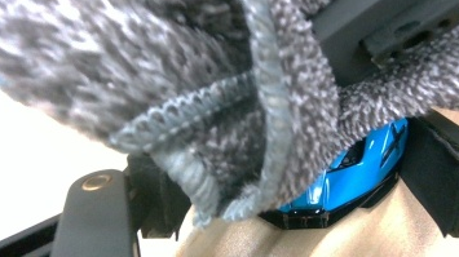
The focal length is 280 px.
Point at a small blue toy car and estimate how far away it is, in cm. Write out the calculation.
Location: (358, 178)
Edges: (293, 228), (405, 142)
Size in pixels = √((405 - 293)² + (228 - 142)²) = 141 px
Physical size ≈ 4.5 cm
Distance from the camera = focal length × physical size / size in pixels = 280 × 4.5 / 141 = 8.9 cm
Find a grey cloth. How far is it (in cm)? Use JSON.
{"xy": [159, 48], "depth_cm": 3.9}
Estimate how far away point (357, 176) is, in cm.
8.6
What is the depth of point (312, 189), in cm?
8.3
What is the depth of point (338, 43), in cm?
5.2
